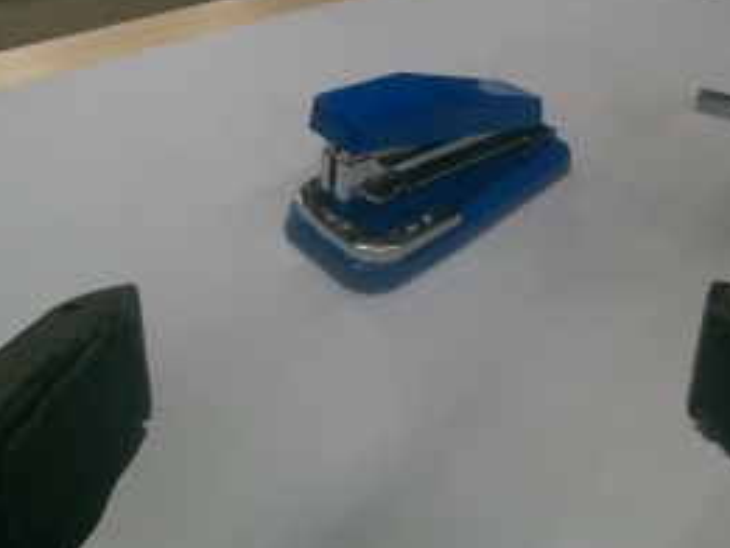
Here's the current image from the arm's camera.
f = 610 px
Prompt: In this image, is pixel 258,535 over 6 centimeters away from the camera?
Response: yes

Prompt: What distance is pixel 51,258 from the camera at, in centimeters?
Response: roughly 22.1 centimeters

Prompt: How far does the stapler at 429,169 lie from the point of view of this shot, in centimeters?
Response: roughly 23.1 centimeters

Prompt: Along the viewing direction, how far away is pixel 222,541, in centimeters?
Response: roughly 15.1 centimeters

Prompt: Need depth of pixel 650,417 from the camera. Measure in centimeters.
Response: roughly 18.5 centimeters

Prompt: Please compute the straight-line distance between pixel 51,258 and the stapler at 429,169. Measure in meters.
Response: roughly 0.145 meters

